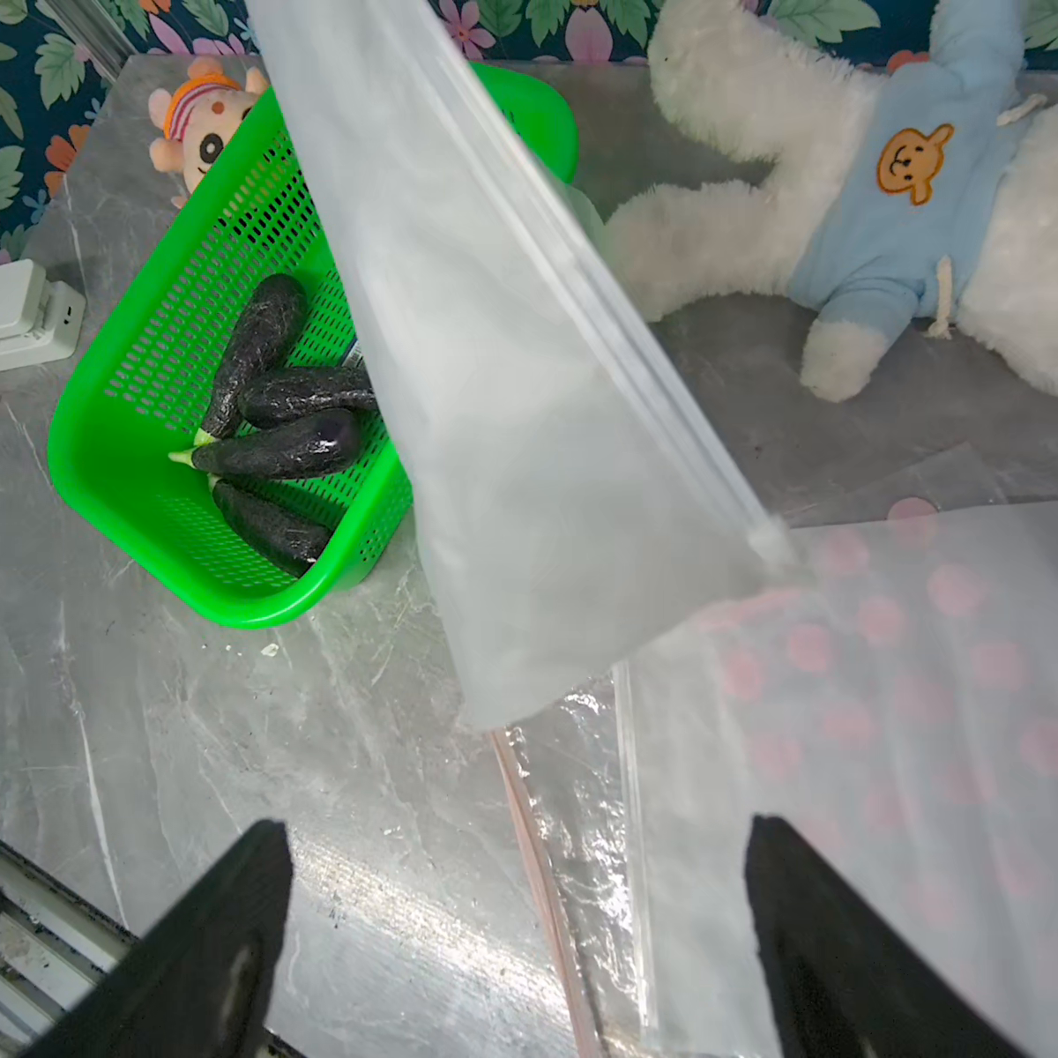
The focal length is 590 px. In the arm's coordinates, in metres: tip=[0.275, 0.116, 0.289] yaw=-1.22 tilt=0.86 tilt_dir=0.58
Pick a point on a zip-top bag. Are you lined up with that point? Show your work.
Zip-top bag: pixel (1000, 715)
Spot straight below the gripper: (627, 785)
Error right in the image ≈ 0.191 m
Error up in the image ≈ 0.034 m
Image right, in the arm's axes = (cos(yaw), sin(yaw)) = (cos(-1.22), sin(-1.22)) = (0.344, -0.939)
Image up, in the arm's axes = (-sin(yaw), cos(yaw)) = (0.939, 0.344)
Move = error right × image right + error up × image up = 0.191 × (0.344, -0.939) + 0.034 × (0.939, 0.344) = (0.098, -0.168) m
Target = tip + move = (0.275, 0.116) + (0.098, -0.168) = (0.373, -0.052) m
Distance to move = √(0.098² + (-0.168)²) = 0.194 m
Lined up (within 0.02 m)? 0.194 ≥ 0.02, so no
